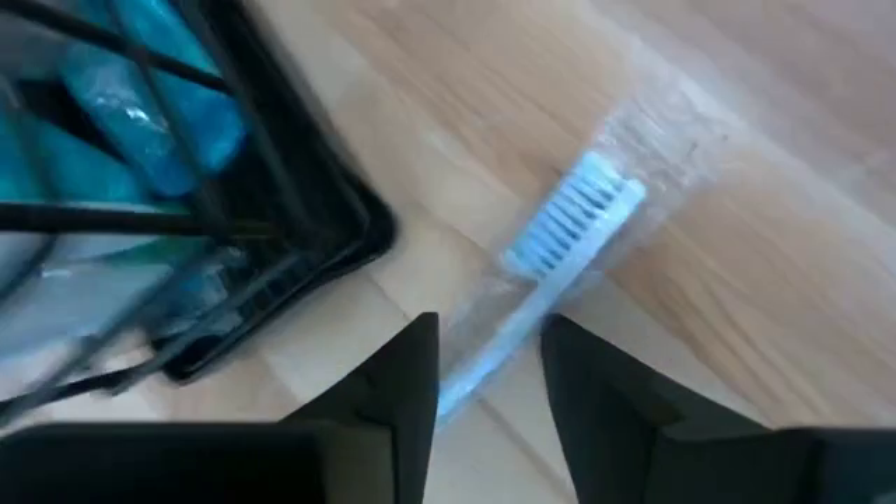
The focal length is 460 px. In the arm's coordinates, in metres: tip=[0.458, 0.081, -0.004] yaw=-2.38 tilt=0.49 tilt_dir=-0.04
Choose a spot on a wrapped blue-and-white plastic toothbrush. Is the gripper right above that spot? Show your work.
Wrapped blue-and-white plastic toothbrush: pixel (560, 252)
Spot straight below the gripper: (496, 327)
Gap right in the image ~ 0.016 m
Gap up in the image ~ 0.019 m
Image right, in the arm's axes = (cos(yaw), sin(yaw)) = (cos(-2.38), sin(-2.38)) = (-0.724, -0.690)
Image up, in the arm's axes = (-sin(yaw), cos(yaw)) = (0.690, -0.724)
Move = gap right * image right + gap up * image up = 0.016 * (-0.724, -0.690) + 0.019 * (0.690, -0.724) = (0.002, -0.025) m
New position = tip + move = (0.458, 0.081) + (0.002, -0.025) = (0.460, 0.056) m
Length of the move = sqrt(0.002**2 + (-0.025)**2) = 0.025 m
Lined up (within 0.02 m)? 0.025 >= 0.02, so no
